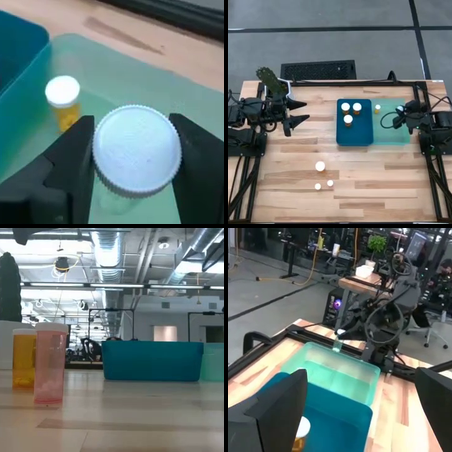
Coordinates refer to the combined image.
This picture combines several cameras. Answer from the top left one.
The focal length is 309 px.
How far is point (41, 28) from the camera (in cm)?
27.9
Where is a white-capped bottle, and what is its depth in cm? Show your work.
Position in the image: (135, 149)
Edge pixels: (130, 105), (143, 197)
Size in pixels = sqrt((143 - 130)^2 + (197 - 105)^2) = 93 px
Real size: about 2.7 cm
Distance = focal length * real size / size in pixels = 309 * 2.7 / 93 = 9.0 cm
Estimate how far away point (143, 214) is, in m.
0.243
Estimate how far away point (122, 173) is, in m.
0.085
